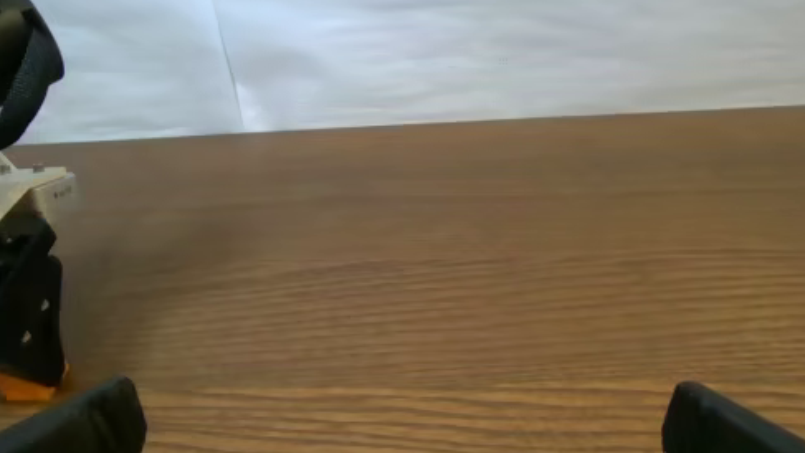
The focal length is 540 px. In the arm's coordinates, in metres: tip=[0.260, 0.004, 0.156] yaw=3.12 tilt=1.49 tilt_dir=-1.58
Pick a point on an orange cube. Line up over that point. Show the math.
Orange cube: pixel (28, 389)
Where the gripper would land: below the image
Error right in the image ≈ -0.236 m
Error up in the image ≈ 0.149 m
Image right, in the arm's axes = (cos(yaw), sin(yaw)) = (cos(3.12), sin(3.12)) = (-1.000, 0.022)
Image up, in the arm's axes = (-sin(yaw), cos(yaw)) = (-0.022, -1.000)
Move = error right · image right + error up · image up = -0.236 · (-1.000, 0.022) + 0.149 · (-0.022, -1.000) = (0.233, -0.154) m
Target = tip + move = (0.260, 0.004) + (0.233, -0.154) = (0.493, -0.150) m
Distance to move = √(0.233² + (-0.154)²) = 0.279 m
Lined up already (within 0.02 m)? 0.279 ≥ 0.02, so no
